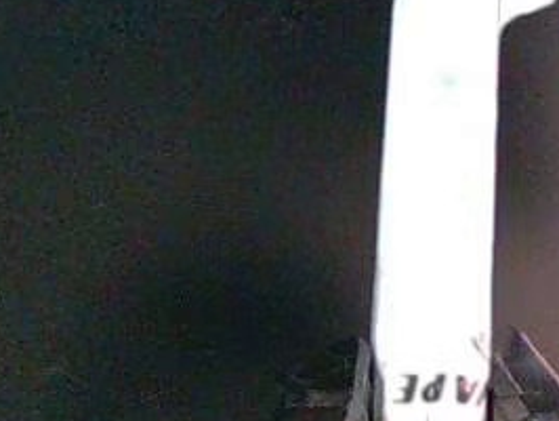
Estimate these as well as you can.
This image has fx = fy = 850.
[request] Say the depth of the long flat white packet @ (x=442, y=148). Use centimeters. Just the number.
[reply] 9.7
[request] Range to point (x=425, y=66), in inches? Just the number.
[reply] 3.9
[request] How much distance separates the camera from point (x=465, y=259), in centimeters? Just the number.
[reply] 9.4
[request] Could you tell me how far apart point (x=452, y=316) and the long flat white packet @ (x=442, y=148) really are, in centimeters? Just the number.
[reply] 2.0
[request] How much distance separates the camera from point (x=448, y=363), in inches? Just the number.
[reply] 3.4
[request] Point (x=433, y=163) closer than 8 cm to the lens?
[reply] no
